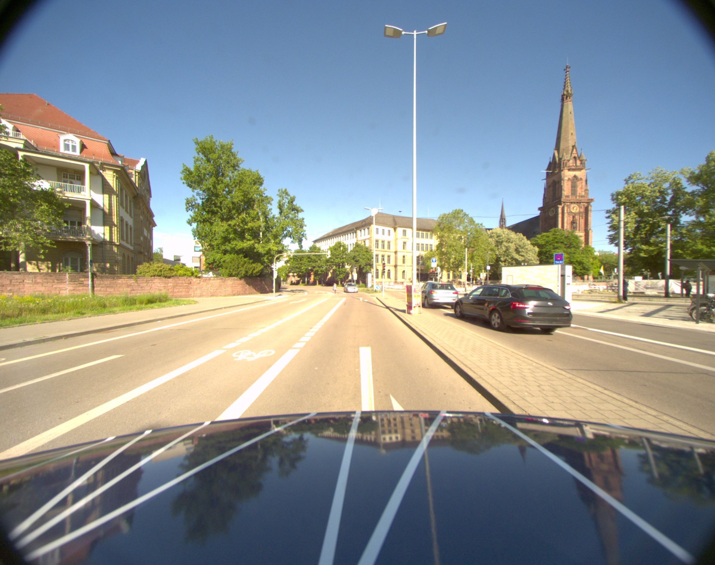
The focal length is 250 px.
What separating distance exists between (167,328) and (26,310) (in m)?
6.50

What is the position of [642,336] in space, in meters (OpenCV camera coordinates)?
(9.04, 1.62, 8.01)

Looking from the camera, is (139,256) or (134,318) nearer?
(134,318)

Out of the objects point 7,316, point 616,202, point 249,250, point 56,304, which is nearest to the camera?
point 7,316

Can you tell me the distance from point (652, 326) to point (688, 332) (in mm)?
1324

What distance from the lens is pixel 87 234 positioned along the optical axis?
93.8 feet

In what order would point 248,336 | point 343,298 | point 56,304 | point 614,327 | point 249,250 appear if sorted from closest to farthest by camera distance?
point 248,336, point 614,327, point 56,304, point 343,298, point 249,250

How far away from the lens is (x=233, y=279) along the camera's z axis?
1192 inches

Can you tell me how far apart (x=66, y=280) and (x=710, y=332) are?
1421 inches

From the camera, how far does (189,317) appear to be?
13.6 meters

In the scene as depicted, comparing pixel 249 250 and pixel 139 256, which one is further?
pixel 139 256

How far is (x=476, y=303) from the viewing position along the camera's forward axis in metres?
8.89

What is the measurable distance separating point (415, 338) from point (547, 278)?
1562 centimetres

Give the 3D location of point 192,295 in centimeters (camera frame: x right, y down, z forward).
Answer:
(-1713, 102, 2586)

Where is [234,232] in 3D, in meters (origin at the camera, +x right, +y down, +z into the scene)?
(-15.73, -6.60, 31.81)

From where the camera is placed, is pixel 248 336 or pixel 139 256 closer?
pixel 248 336

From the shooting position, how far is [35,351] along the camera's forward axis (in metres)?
6.88

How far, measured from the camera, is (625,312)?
14.4m

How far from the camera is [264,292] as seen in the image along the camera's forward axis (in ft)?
120

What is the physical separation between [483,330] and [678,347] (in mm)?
4694

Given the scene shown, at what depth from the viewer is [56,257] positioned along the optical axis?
27.3 meters

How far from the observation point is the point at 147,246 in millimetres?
47625

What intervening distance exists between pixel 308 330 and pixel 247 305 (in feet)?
45.0
